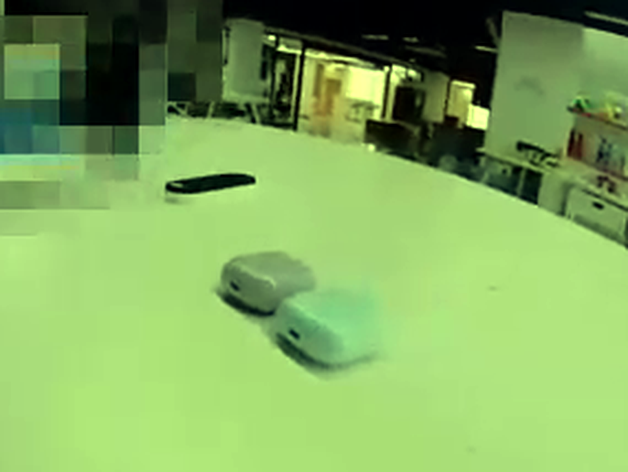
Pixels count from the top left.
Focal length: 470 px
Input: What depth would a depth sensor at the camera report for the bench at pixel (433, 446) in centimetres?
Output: 17.1
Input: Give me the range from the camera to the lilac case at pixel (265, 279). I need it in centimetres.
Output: 25.4
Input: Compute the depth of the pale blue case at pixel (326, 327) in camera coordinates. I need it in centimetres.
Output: 21.3
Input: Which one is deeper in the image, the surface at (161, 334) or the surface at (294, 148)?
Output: surface at (294, 148)
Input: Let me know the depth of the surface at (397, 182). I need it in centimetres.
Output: 76.9
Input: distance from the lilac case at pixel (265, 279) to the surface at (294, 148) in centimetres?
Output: 73.5
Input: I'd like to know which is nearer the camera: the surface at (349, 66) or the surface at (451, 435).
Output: surface at (451, 435)
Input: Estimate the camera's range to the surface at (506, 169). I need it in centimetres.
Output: 382.3
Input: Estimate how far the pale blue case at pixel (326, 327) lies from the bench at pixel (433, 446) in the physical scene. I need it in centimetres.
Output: 7.3
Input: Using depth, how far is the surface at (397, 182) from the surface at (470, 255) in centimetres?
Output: 34.4
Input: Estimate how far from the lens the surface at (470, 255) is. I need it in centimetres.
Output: 44.2
